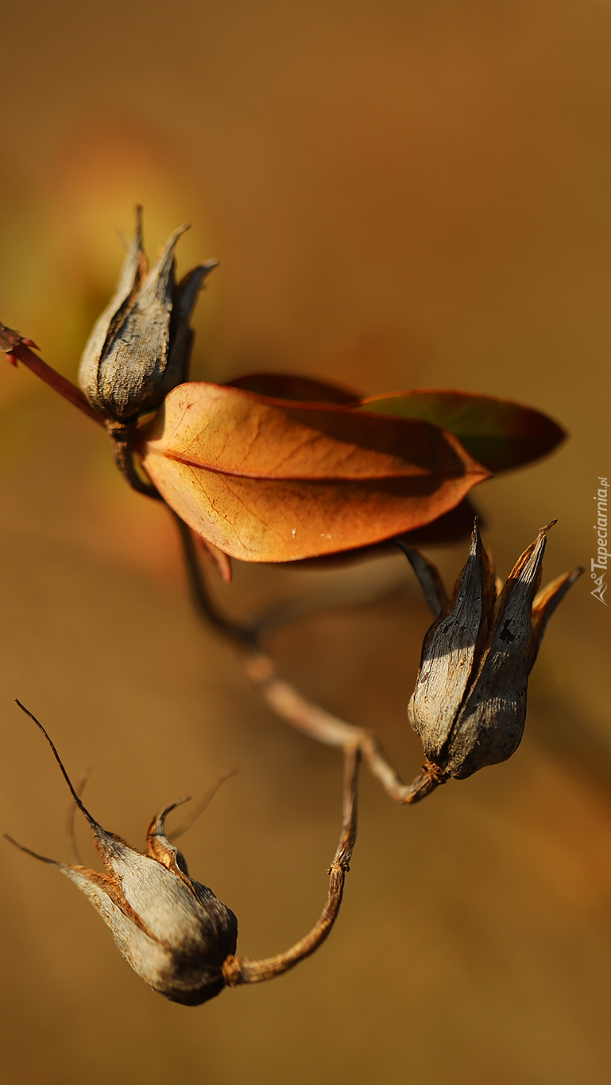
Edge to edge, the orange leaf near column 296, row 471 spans 1.0 cm.
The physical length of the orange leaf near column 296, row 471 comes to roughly 2.3 cm.
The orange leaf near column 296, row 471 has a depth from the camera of 5.4 cm.
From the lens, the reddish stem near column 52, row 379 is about 5.6 cm away.
